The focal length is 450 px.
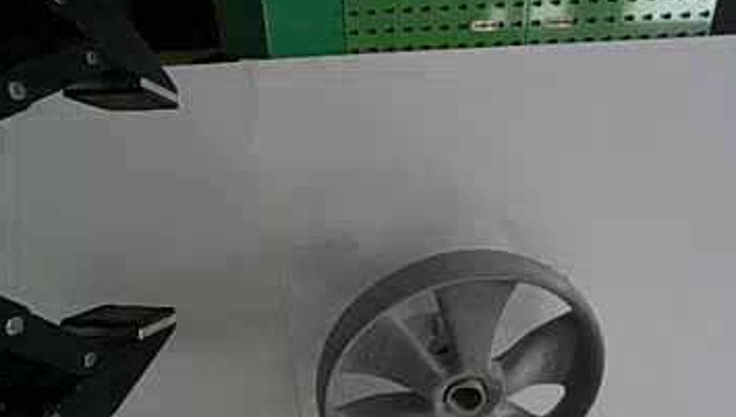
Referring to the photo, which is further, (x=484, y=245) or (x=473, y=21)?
(x=473, y=21)

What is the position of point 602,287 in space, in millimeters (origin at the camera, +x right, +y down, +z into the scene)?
(270, 91, 514)

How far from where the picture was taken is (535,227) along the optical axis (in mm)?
485

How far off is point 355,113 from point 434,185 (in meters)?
0.111

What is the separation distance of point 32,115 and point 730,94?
68.7 centimetres

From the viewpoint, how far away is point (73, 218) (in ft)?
1.608

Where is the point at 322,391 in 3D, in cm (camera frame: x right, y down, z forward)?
(-4.1, 16.3, 39.9)

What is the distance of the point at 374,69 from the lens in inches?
16.60

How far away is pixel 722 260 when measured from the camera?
499 mm

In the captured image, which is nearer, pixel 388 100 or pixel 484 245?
pixel 388 100

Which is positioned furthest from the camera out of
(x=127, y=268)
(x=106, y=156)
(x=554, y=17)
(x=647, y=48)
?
(x=554, y=17)

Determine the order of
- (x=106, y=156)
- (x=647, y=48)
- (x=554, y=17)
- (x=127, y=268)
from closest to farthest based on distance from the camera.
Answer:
(x=647, y=48) → (x=106, y=156) → (x=127, y=268) → (x=554, y=17)

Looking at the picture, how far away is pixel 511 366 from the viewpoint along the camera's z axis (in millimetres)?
450

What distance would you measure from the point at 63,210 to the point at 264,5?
31.6 centimetres

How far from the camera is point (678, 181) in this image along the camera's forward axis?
1.518 feet

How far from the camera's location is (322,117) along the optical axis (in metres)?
0.440

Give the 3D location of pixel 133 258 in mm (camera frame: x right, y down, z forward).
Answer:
(-268, 57, 509)

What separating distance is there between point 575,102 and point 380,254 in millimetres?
251

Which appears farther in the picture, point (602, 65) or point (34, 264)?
point (34, 264)

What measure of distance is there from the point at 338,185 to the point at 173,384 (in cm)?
36.0

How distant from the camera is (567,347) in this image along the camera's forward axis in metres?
0.442

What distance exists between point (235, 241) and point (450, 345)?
0.839 ft

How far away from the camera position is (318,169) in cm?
46.2
